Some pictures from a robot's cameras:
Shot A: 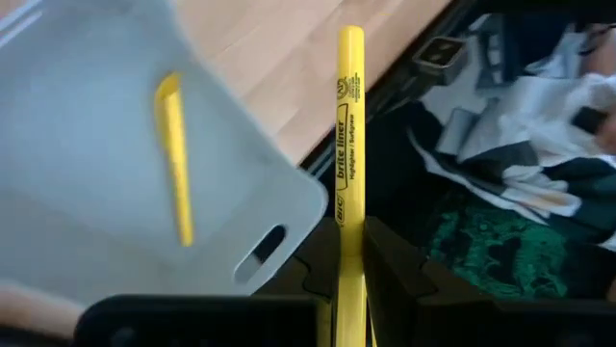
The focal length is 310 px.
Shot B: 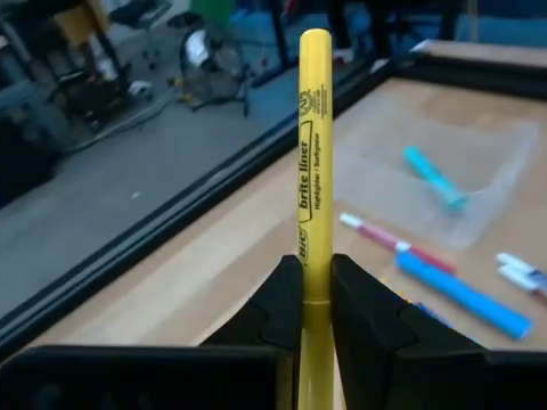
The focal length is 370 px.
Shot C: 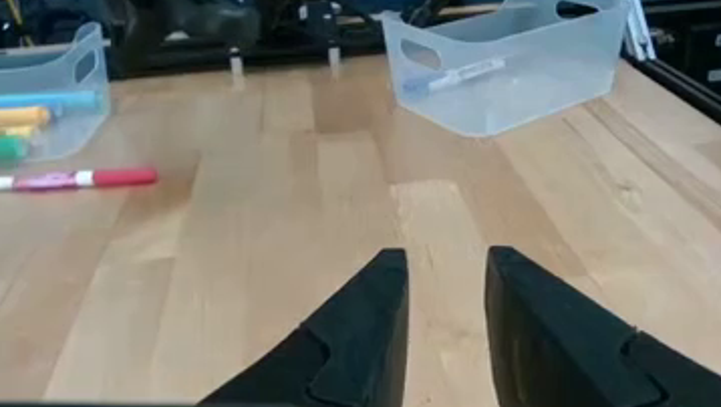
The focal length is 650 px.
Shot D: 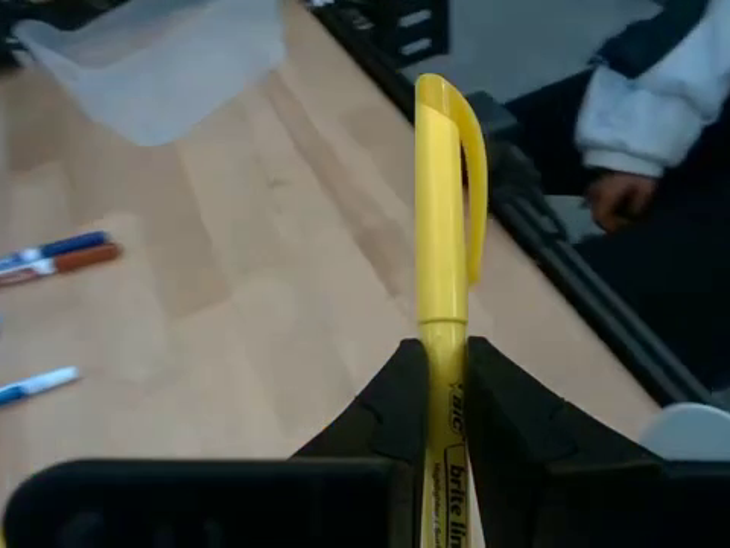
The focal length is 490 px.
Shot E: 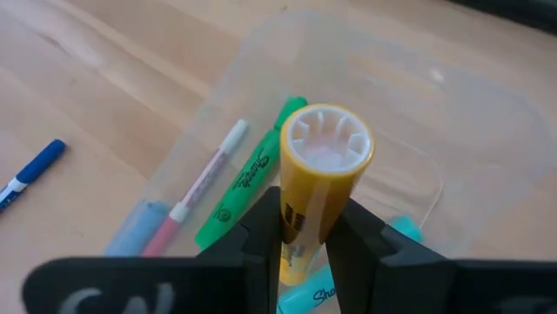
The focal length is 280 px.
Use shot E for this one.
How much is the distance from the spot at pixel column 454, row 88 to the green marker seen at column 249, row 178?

16.5 centimeters

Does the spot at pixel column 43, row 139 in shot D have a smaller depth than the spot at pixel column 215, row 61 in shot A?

nope

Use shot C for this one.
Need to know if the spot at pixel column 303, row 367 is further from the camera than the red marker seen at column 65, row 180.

nope

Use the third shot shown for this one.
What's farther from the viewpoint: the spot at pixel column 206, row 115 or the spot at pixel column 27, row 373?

the spot at pixel column 206, row 115

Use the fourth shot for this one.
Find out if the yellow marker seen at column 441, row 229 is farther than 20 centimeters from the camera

nope

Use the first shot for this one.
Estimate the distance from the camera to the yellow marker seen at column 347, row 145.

10.8 centimeters

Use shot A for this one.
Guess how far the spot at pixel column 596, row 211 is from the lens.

52.5 centimeters

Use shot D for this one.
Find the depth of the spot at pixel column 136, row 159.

44.7 centimeters

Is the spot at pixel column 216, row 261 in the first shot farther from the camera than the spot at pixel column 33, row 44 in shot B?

nope

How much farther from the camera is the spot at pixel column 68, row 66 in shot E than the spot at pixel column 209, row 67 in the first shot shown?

6.5 centimeters

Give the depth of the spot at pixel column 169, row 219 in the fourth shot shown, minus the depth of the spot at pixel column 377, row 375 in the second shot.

34.2 centimeters

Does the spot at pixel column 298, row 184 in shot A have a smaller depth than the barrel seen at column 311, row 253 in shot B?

nope

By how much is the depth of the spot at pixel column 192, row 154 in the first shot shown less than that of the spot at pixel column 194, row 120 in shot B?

252.6 centimeters

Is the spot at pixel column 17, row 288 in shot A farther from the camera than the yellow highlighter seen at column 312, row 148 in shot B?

yep

